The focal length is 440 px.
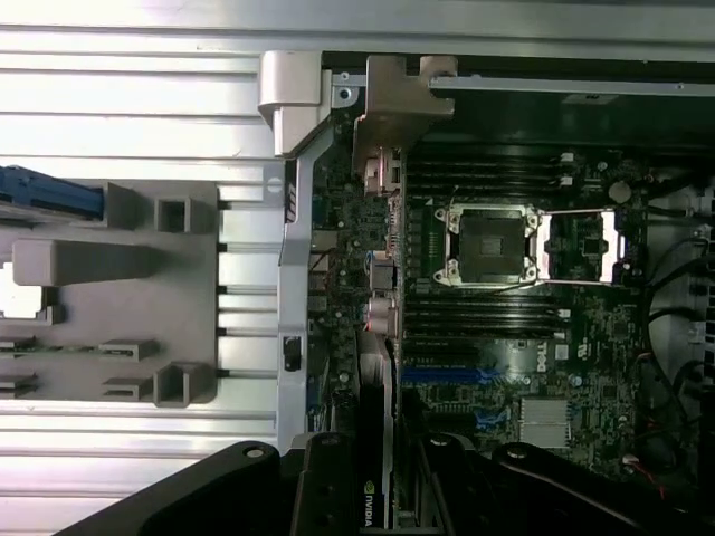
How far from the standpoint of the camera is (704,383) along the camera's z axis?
1.309 feet

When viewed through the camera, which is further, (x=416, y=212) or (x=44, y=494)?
(x=44, y=494)

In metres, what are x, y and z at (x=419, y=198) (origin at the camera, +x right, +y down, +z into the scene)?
(0.056, -0.067, 0.392)

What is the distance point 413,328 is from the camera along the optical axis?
394mm

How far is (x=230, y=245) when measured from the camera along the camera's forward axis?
0.413 metres

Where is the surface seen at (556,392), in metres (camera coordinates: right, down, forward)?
(0.182, 0.109, 0.398)

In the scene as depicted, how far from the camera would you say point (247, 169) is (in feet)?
1.345

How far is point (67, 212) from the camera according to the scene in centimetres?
33.2

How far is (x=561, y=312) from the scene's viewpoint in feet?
1.248

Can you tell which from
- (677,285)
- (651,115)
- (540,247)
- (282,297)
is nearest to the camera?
(282,297)

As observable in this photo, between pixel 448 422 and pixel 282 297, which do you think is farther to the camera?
pixel 448 422

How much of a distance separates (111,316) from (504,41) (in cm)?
44.8

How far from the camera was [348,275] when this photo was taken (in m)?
0.392

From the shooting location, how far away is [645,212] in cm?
39.4

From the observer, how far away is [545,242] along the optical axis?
38.3 centimetres

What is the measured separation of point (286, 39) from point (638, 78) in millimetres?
297

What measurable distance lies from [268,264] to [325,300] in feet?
0.235

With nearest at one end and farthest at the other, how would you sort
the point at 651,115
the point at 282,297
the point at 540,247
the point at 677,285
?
the point at 282,297 → the point at 651,115 → the point at 540,247 → the point at 677,285

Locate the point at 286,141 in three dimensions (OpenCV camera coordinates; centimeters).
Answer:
(-3.9, -7.4, 24.6)

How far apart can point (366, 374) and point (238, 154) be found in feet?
1.055

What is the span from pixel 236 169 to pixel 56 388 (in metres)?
0.265

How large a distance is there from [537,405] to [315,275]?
23.1 cm

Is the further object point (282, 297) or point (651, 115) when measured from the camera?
point (651, 115)
